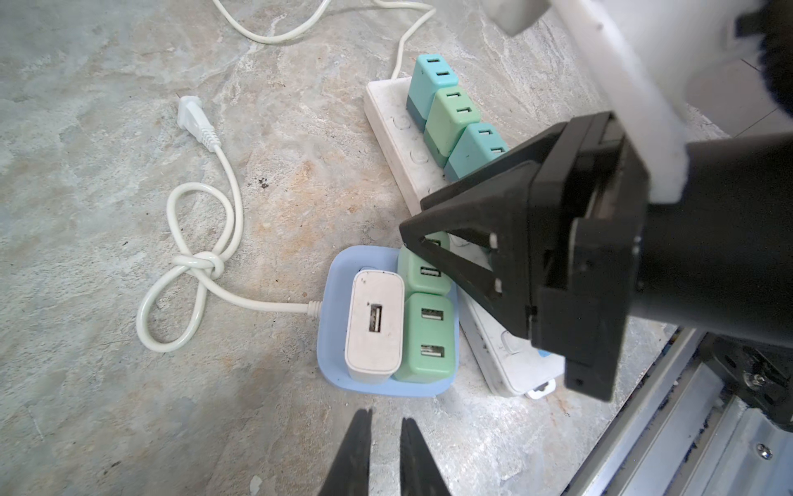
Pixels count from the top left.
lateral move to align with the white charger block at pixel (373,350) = 6 millimetres to the left.
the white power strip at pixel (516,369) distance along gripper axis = 73 millimetres.
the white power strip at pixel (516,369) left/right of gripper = Right.
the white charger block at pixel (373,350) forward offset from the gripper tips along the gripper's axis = 46 millimetres.
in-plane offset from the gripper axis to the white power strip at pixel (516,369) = 89 millimetres to the right, then 59 millimetres down.
